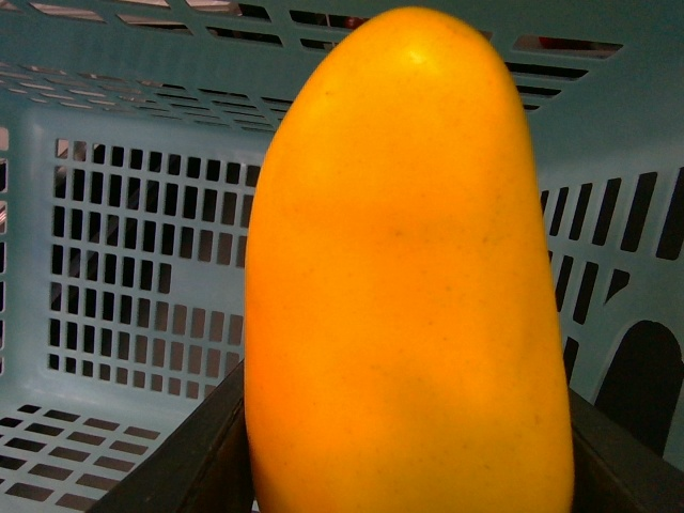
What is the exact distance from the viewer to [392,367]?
2.44 inches

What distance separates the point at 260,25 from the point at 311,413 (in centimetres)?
12.7

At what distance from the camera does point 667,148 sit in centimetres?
13.2

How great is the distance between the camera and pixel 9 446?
27.8 centimetres

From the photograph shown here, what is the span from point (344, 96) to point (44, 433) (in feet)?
1.138

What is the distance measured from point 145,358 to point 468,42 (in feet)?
1.093

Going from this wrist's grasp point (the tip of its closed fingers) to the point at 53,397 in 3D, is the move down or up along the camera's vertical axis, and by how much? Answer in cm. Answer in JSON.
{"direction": "down", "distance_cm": 8.2}

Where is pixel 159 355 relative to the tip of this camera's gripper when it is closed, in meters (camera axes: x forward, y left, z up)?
(0.229, 0.150, -0.051)

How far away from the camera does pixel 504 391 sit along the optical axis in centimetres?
6.3

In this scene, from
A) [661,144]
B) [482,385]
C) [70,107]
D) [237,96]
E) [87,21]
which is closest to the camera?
[482,385]

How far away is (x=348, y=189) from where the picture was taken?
64 mm

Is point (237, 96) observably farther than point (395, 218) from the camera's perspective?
Yes

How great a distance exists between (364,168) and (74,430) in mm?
336

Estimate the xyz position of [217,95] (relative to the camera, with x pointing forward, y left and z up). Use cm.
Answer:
(21.0, 6.2, 8.2)

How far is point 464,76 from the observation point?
0.212ft

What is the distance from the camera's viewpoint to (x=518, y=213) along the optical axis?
6.6 centimetres

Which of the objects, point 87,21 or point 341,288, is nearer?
point 341,288

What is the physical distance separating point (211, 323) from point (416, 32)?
0.288 m

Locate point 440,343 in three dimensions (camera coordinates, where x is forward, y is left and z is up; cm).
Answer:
(6.2, -1.4, -1.2)

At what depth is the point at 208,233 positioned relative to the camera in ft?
1.022

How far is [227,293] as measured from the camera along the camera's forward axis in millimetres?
315

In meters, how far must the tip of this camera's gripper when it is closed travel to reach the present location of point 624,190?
0.116

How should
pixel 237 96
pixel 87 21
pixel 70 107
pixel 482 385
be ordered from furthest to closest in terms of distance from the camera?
pixel 70 107, pixel 237 96, pixel 87 21, pixel 482 385

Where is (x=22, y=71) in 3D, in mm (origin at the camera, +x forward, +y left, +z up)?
(217, 165, 98)

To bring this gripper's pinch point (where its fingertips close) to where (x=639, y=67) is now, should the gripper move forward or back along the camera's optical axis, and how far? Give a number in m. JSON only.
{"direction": "forward", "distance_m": 0.023}

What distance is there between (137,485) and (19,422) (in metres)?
0.319
